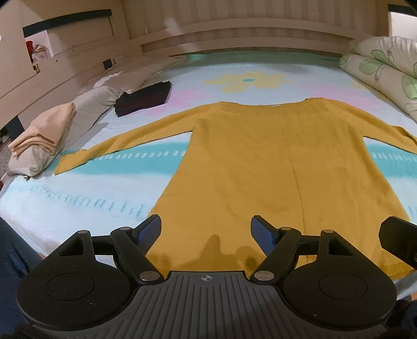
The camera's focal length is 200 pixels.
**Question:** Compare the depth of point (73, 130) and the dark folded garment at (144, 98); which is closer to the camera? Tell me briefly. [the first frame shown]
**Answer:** The closer one is point (73, 130).

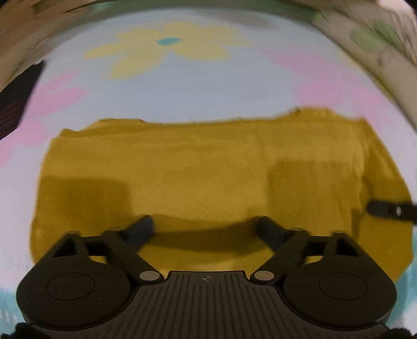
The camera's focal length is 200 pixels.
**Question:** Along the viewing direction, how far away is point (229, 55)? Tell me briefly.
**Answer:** Estimated at 286 mm.

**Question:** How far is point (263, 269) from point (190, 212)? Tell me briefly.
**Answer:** I'd say 88 mm.

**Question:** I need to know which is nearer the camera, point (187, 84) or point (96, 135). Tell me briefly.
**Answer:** point (96, 135)

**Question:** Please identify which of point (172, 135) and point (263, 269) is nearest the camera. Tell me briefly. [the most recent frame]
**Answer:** Point (263, 269), I think.

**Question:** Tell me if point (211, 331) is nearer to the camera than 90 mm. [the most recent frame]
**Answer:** Yes.

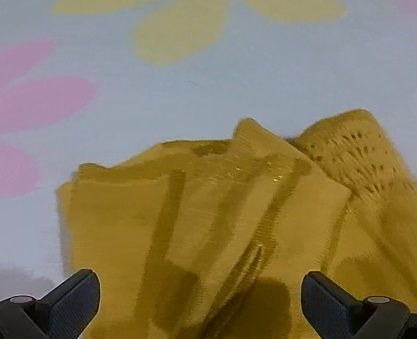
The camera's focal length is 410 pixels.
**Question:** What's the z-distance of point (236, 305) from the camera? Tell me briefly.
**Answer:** Roughly 180 mm.

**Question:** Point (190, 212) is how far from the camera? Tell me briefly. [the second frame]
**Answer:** The camera is 145 mm from point (190, 212).

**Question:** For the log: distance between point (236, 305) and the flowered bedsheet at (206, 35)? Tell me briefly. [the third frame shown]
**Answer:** Close to 243 mm.

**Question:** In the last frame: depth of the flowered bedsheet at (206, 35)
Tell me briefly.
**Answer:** The camera is 343 mm from the flowered bedsheet at (206, 35).

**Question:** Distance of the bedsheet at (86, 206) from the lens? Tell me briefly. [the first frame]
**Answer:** Roughly 287 mm.

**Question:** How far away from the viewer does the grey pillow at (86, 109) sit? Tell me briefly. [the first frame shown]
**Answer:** It's roughly 563 mm from the lens.

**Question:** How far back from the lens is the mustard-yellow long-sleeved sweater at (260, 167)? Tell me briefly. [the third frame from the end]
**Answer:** The mustard-yellow long-sleeved sweater at (260, 167) sits about 290 mm away.

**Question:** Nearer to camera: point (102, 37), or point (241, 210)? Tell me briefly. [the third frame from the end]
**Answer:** The closer one is point (241, 210).

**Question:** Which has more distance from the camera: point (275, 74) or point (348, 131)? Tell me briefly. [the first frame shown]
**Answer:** Point (275, 74) is further away.

